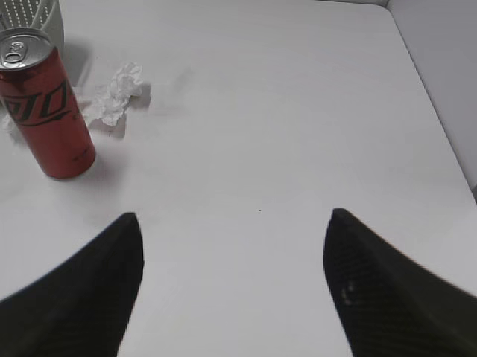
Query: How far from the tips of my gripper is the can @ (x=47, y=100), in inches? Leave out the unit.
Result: 9.8
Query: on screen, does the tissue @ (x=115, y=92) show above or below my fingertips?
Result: above
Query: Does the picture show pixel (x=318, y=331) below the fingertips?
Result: yes
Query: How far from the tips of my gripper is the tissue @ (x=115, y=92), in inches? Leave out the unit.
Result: 14.2
